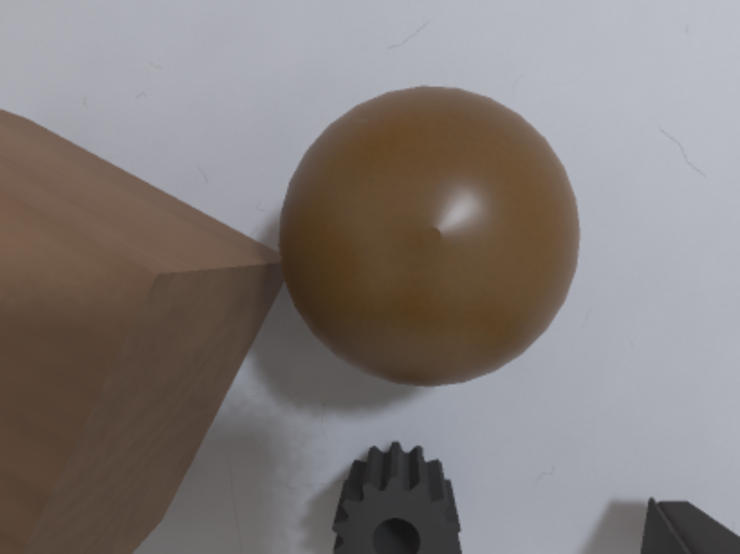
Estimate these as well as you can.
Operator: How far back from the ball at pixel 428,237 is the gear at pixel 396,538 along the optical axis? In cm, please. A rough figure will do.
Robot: 4cm
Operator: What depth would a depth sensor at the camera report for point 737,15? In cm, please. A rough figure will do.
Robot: 10cm
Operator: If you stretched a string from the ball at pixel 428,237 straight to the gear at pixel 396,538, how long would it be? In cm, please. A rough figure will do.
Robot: 6cm
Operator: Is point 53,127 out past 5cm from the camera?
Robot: Yes
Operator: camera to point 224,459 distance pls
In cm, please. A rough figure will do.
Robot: 11cm
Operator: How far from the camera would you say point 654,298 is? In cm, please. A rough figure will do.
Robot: 10cm
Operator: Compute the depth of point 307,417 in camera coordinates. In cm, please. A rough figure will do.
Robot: 11cm
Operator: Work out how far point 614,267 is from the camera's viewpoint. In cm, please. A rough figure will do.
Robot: 10cm
